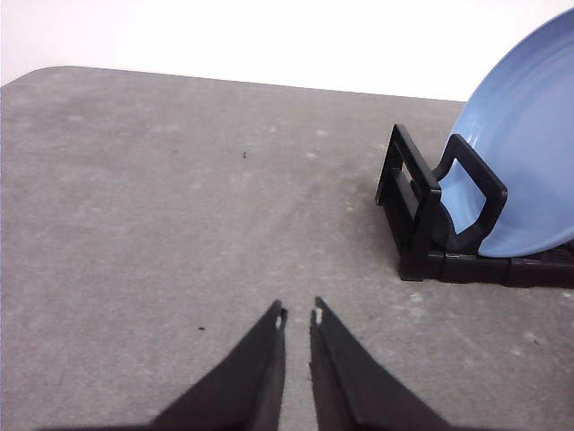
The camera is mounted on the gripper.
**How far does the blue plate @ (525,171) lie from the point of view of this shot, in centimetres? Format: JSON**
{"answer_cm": 33.9}

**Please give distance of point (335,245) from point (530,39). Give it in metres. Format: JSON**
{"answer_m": 0.243}

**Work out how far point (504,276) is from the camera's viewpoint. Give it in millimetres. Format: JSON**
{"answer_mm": 314}

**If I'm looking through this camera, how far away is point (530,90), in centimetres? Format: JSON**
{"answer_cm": 35.8}

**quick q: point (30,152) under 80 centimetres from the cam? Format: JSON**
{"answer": true}

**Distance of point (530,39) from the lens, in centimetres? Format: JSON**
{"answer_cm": 35.1}

